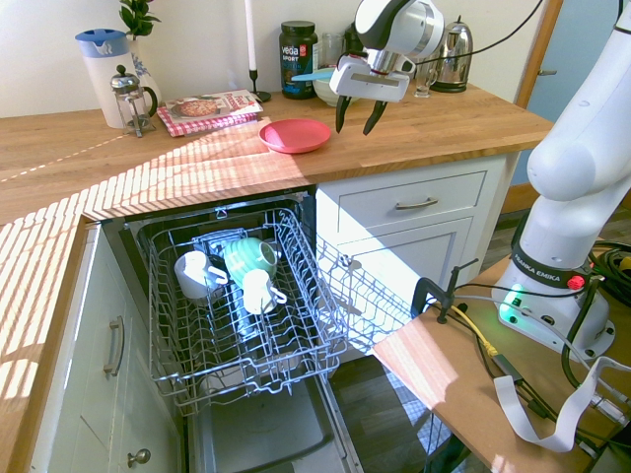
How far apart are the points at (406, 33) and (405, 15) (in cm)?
3.1
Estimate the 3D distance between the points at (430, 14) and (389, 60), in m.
0.14
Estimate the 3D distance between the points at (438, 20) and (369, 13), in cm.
14.1
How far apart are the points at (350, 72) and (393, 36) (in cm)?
15.3
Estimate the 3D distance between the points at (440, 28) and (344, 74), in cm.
21.1
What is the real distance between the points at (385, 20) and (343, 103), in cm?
24.3
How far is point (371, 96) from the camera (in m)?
0.91
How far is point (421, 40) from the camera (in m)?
0.73
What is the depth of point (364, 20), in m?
0.70
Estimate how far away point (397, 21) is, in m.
0.69
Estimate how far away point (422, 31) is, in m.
0.72
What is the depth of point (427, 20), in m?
0.71
